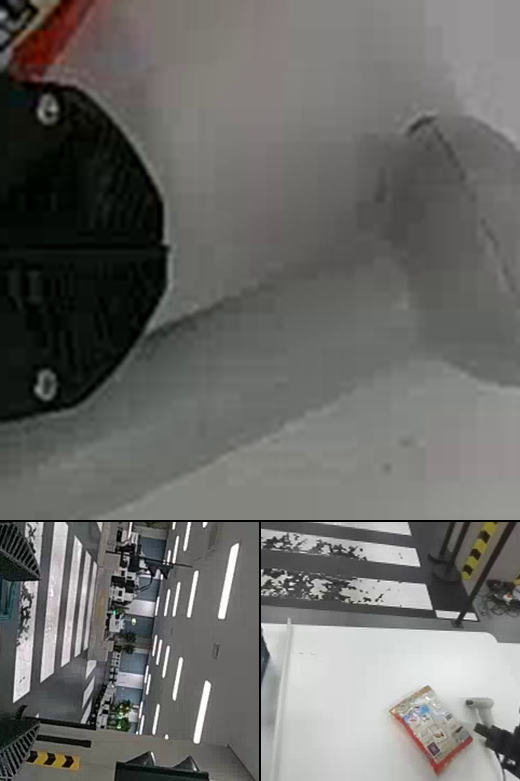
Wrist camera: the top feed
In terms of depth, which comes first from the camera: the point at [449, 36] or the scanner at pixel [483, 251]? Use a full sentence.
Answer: Looking at the point at [449, 36] and the scanner at pixel [483, 251], what sits nearer the lens is the scanner at pixel [483, 251].
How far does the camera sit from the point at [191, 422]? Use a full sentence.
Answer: From where the picture was taken, the point at [191, 422] is about 0.191 meters away.
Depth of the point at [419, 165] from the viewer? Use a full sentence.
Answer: Seen from the camera, the point at [419, 165] lies at a depth of 0.197 meters.
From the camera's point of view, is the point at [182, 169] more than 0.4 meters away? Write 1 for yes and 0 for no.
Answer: 0
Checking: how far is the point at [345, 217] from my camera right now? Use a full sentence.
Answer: Looking through the camera, the point at [345, 217] is about 0.258 meters away.
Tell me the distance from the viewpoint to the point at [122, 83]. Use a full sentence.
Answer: The camera sees the point at [122, 83] at a depth of 0.245 meters.
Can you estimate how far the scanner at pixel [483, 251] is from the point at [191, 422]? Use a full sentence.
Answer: The actual distance between the point at [191, 422] and the scanner at pixel [483, 251] is close to 0.067 meters.
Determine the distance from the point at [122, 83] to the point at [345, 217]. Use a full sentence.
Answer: The 3D distance between the point at [122, 83] and the point at [345, 217] comes to 0.067 meters.
